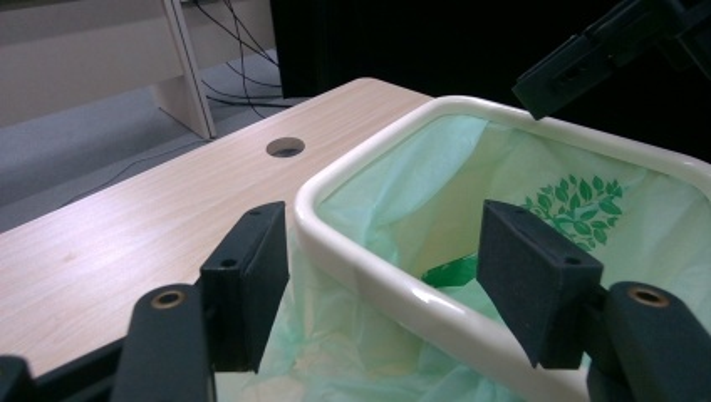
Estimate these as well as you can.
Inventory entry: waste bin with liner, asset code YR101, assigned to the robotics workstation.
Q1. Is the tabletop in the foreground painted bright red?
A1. No, it is not.

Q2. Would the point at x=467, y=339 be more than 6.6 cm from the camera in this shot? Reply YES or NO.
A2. YES

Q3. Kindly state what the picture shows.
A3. The picture shows the black fingers of a gripper positioned at the rim of a lined bin next to a light wooden tabletop.

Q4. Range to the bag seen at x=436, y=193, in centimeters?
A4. around 20.3 cm

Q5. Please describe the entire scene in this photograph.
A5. A white-rimmed bin lined with a translucent pale green bag stands beside a light wood-toned tabletop that has a round hole in it. Black gripper fingers extend into the foreground, and another dark mechanical part appears at the upper right. In the background there are a grey floor, dark cables, another piece of pale furniture and a large black area.

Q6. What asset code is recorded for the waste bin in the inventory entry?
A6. The recorded asset code is YR101.

